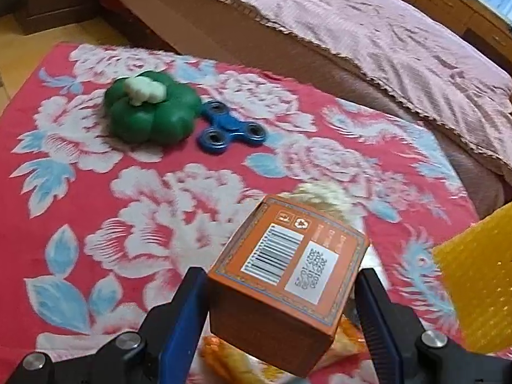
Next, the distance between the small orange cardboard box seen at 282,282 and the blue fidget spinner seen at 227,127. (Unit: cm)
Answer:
23.7 cm
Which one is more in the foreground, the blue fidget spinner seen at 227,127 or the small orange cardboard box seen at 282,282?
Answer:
the small orange cardboard box
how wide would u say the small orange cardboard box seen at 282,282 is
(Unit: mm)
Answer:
43 mm
